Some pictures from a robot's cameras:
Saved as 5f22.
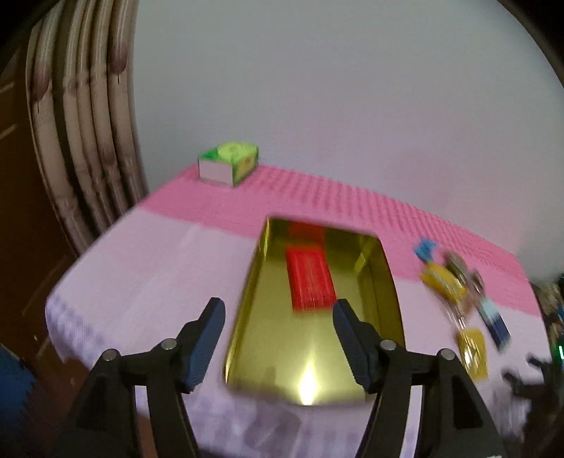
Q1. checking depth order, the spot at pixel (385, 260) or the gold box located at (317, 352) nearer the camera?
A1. the gold box located at (317, 352)

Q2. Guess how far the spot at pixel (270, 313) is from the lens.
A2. about 25.7 cm

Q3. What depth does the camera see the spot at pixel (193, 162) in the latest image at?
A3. about 64.4 cm

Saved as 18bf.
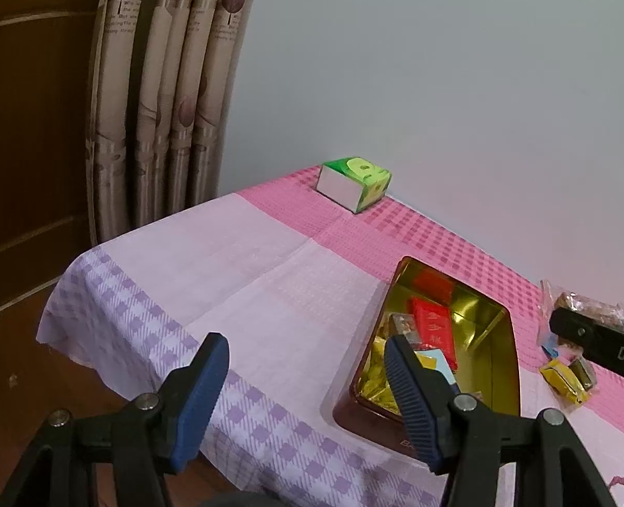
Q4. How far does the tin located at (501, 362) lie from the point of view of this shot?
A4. about 33.1 cm

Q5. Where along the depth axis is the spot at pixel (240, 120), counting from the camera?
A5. about 85.4 cm

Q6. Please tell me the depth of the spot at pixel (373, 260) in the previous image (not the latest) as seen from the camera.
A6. about 31.3 cm

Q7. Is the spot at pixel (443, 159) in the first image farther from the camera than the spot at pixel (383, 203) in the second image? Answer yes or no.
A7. no

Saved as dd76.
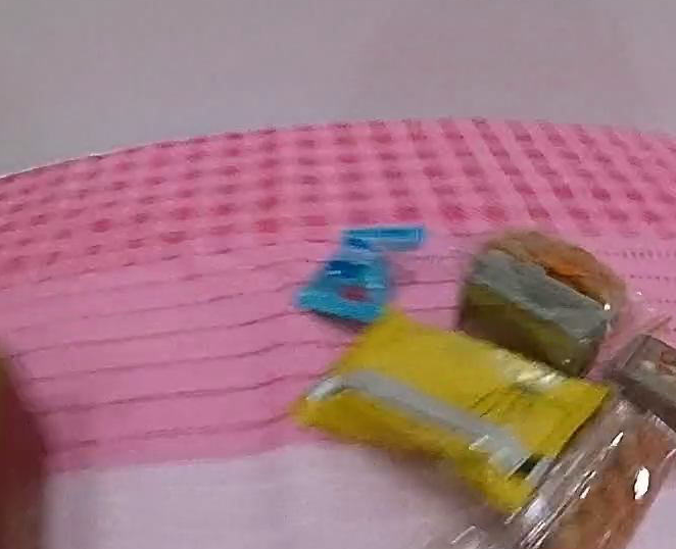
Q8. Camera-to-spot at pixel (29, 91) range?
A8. about 42.5 cm

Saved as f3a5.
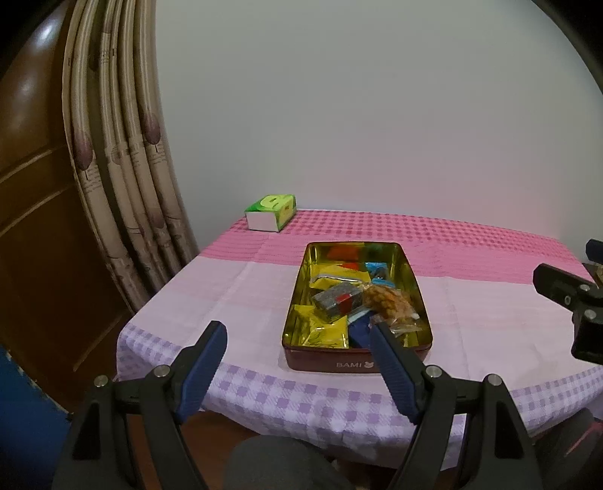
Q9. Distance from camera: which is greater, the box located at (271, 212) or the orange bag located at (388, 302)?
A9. the box

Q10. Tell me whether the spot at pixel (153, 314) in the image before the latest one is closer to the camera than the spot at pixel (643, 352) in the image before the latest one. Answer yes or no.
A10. no

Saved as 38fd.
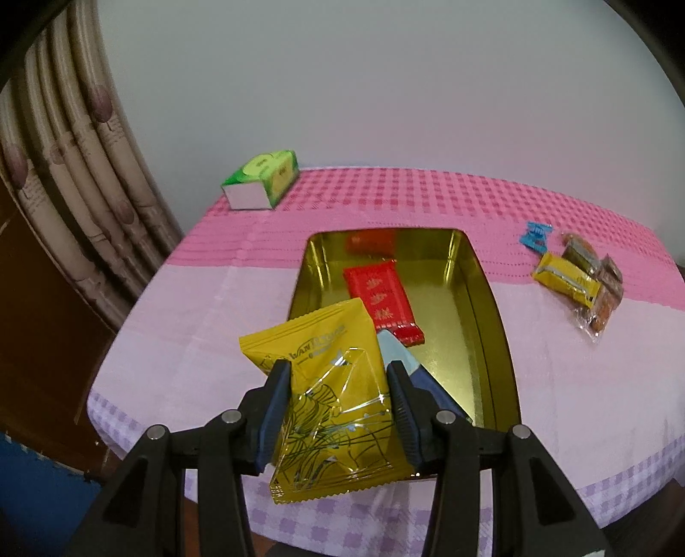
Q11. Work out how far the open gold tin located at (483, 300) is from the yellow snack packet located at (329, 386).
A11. about 18.4 cm

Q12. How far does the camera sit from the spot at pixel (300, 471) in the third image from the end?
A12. about 22.0 cm

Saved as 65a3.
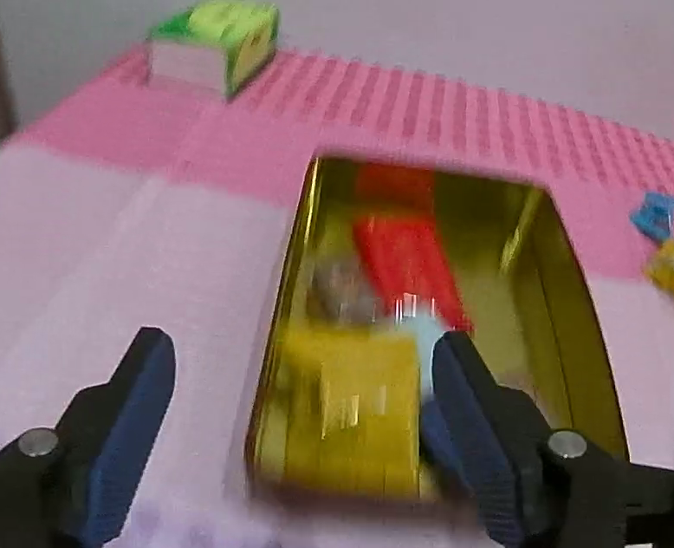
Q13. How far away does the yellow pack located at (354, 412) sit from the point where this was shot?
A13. about 24.7 cm

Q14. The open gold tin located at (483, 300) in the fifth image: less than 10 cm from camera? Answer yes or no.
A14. no

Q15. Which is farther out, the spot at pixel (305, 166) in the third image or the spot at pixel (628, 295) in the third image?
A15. the spot at pixel (305, 166) in the third image

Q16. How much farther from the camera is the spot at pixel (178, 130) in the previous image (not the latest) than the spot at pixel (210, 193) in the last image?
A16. 8.9 cm

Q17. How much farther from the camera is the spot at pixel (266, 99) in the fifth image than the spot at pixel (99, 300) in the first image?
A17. 19.2 cm

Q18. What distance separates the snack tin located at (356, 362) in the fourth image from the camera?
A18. about 24.0 cm

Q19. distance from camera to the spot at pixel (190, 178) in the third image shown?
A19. about 41.8 cm

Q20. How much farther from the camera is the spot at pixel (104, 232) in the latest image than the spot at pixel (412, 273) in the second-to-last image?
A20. 5.6 cm

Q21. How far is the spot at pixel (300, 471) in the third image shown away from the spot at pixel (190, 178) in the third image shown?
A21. about 25.7 cm

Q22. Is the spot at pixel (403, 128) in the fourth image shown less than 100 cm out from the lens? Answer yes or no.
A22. yes

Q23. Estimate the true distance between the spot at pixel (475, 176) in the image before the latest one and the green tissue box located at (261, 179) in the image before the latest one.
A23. about 40.9 cm

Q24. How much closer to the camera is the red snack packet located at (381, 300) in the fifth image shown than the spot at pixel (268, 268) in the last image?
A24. 9.0 cm

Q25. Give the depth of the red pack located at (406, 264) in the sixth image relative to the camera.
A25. about 34.7 cm

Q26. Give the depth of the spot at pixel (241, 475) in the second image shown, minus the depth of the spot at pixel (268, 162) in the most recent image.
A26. -21.3 cm

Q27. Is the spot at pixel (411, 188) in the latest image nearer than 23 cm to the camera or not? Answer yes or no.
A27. no

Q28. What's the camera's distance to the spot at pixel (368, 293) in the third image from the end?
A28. about 31.3 cm

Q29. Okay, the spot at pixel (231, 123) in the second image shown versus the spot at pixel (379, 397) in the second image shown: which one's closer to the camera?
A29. the spot at pixel (379, 397) in the second image shown

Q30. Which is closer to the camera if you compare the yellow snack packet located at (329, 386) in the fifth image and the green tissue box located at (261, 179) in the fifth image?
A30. the yellow snack packet

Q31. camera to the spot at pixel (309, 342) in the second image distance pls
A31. about 32.0 cm

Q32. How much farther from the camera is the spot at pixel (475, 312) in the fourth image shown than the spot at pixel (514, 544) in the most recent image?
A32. 22.1 cm

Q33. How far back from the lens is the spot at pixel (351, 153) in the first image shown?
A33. about 49.3 cm

